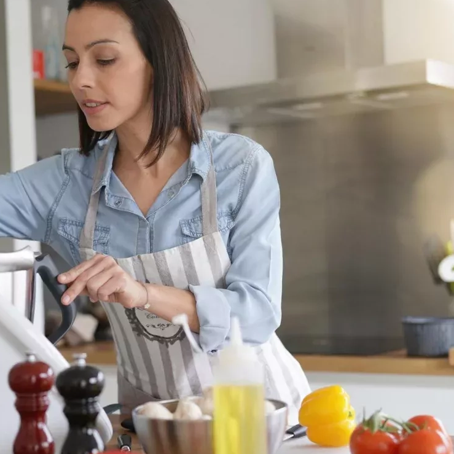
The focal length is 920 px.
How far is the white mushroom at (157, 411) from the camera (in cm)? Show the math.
Endpoints: (136, 410), (173, 413)
Physical size ≈ 4.1 cm
Size in pixels = √((173 - 136)² + (413 - 410)²) = 37 px
Depth = focal length · physical size / size in pixels = 920 · 4.1 / 37 = 101.9 cm
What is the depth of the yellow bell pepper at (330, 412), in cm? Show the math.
Endpoints: (327, 386), (327, 447)
Physical size ≈ 7.9 cm
Size in pixels = 447 - 386 = 61 px
Depth = focal length · physical size / size in pixels = 920 · 7.9 / 61 = 119.1 cm
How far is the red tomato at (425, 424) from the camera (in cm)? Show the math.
Endpoints: (407, 420), (446, 430)
Physical size ≈ 4.6 cm
Size in pixels = √((446 - 407)² + (430 - 420)²) = 40 px
Depth = focal length · physical size / size in pixels = 920 · 4.6 / 40 = 105.8 cm
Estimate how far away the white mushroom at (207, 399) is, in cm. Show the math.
Endpoints: (210, 386), (210, 417)
Physical size ≈ 3.3 cm
Size in pixels = 417 - 386 = 31 px
Depth = focal length · physical size / size in pixels = 920 · 3.3 / 31 = 97.9 cm
